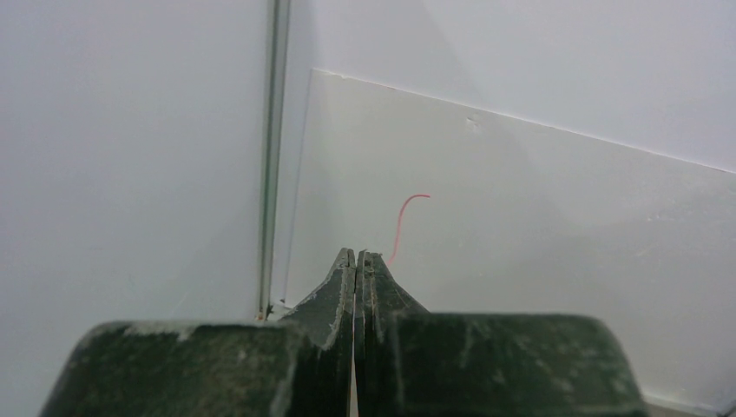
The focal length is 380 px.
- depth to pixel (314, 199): 81.0 cm
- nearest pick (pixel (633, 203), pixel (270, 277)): Pixel (633, 203)
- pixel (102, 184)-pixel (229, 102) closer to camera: Pixel (102, 184)
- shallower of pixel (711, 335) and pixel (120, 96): Pixel (120, 96)
